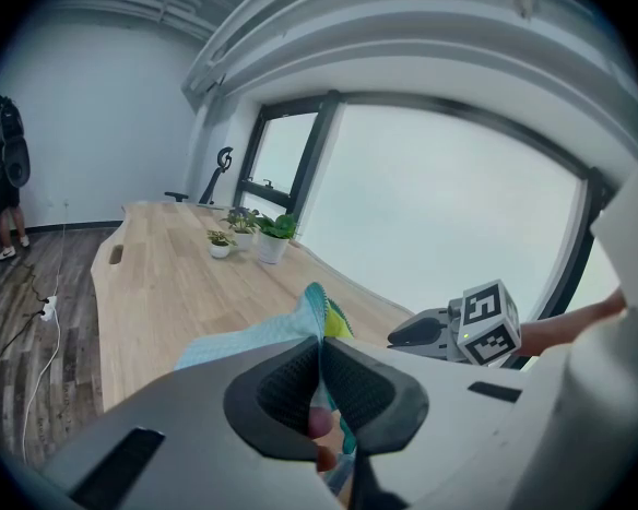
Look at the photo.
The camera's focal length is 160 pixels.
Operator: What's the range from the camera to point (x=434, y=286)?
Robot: 79.2 centimetres
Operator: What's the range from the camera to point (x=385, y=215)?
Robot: 92.4 centimetres
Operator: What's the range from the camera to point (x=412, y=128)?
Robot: 75.7 centimetres
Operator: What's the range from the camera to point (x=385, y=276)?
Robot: 95.4 centimetres
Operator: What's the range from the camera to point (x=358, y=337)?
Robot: 34.7 centimetres
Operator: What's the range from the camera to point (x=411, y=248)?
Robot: 85.4 centimetres
